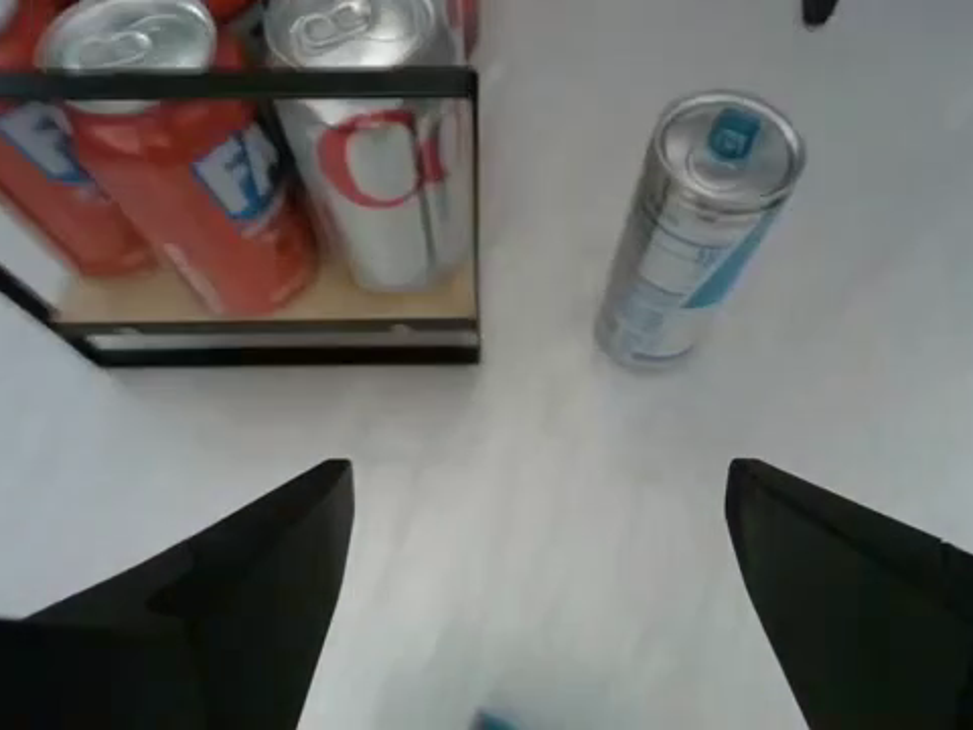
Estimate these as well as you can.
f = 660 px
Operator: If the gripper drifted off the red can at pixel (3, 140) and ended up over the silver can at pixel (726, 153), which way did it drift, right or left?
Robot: right
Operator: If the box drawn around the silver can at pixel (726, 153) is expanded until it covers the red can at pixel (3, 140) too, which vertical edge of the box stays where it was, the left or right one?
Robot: right
